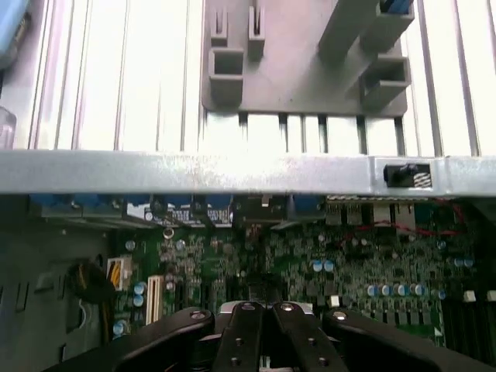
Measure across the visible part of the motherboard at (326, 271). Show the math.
Physical size ≈ 29.4 cm
Opposite edges: (132, 268), (475, 275)
Size in pixels = √((475 − 132)² + (275 − 268)²) = 343 px
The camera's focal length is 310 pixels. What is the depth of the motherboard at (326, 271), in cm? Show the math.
Distance = focal length × physical size / size in pixels = 310 × 29.4 / 343 = 26.6 cm
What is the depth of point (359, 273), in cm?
25.9
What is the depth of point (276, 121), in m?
0.300
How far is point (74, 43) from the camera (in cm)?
30.5
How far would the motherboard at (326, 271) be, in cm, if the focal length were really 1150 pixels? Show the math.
Distance = focal length × physical size / size in pixels = 1150 × 29.4 / 343 = 98.6 cm
